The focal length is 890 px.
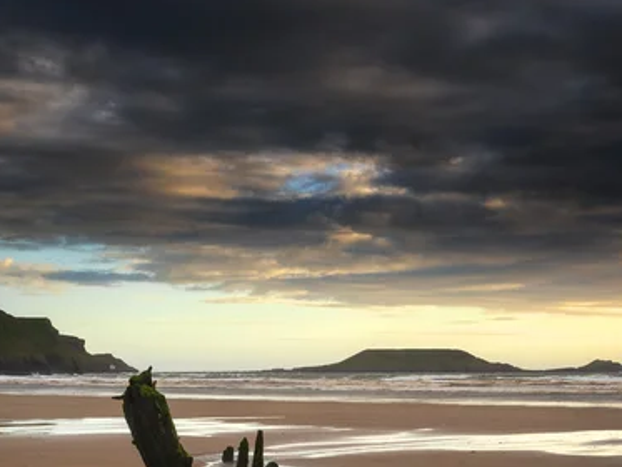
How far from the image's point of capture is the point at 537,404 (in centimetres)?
4520

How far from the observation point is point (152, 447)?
376 inches

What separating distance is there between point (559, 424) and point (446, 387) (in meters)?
41.2

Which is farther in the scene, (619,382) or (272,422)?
(619,382)

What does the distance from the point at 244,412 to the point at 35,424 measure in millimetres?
11334

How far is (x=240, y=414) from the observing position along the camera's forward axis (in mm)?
39293

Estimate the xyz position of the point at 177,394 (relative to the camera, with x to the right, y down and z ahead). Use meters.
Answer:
(-9.10, 11.00, 59.65)

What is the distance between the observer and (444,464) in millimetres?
19122

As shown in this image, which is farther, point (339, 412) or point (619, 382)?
point (619, 382)

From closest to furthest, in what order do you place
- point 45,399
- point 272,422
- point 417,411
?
point 272,422
point 417,411
point 45,399

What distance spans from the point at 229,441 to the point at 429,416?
12.7m

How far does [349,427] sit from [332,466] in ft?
39.1

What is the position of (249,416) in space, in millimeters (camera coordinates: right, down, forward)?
(-2685, 7958, 38201)

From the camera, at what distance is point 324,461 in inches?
804

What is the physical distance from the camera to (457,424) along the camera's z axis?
3182cm

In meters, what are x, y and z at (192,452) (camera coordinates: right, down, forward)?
(-3.13, 5.81, 23.09)

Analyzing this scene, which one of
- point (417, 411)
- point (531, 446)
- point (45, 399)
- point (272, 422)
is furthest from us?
point (45, 399)

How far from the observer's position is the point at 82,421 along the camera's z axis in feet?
110

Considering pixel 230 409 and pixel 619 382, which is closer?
pixel 230 409

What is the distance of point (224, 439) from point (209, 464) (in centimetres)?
623

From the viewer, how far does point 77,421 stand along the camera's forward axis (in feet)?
110

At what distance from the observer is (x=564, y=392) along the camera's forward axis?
2358 inches

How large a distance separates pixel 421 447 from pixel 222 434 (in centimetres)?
814
